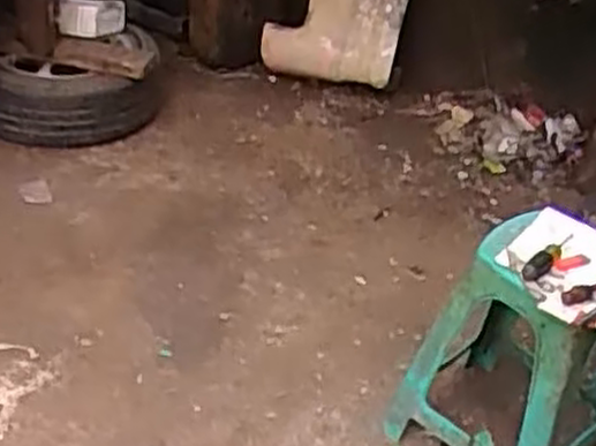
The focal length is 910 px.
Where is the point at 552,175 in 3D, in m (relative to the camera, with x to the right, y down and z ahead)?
(0.713, -0.133, 2.557)

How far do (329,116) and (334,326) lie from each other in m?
0.81

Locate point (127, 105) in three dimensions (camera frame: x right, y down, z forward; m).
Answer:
(-0.449, -0.310, 2.386)

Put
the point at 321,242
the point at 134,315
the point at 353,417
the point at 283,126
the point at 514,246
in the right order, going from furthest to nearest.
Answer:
the point at 283,126
the point at 321,242
the point at 134,315
the point at 353,417
the point at 514,246

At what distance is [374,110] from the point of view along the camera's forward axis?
275.1 cm

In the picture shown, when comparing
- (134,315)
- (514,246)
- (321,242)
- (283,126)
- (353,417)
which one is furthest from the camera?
(283,126)

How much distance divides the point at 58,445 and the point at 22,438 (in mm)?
67

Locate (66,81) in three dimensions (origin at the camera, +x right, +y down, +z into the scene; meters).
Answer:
(-0.606, -0.371, 2.368)

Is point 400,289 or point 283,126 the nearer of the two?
point 400,289

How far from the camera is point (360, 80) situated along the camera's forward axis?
112.22 inches

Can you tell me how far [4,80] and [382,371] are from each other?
47.74 inches

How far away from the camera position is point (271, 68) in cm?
278.1

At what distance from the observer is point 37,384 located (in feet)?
5.80

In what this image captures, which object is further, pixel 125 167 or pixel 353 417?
pixel 125 167

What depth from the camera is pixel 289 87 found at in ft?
9.39

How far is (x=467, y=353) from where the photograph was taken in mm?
1926

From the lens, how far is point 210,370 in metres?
1.86

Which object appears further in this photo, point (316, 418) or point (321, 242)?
point (321, 242)

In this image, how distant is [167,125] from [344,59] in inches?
24.27

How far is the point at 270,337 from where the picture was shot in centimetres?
195.1

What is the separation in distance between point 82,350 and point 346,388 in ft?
1.78

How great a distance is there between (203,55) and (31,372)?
1369mm

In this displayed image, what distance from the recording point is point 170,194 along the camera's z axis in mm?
2283
